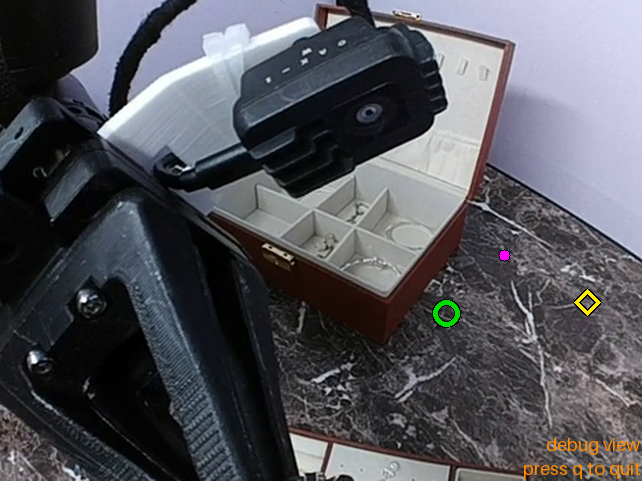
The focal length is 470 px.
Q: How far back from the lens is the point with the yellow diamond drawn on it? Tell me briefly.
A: 0.443 metres from the camera.
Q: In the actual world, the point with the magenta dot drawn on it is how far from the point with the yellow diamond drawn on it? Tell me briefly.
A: 0.109 metres or so.
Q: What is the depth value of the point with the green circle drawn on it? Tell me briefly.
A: I'd estimate 0.440 metres.
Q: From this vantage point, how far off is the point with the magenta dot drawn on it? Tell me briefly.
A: The depth is 0.501 metres.
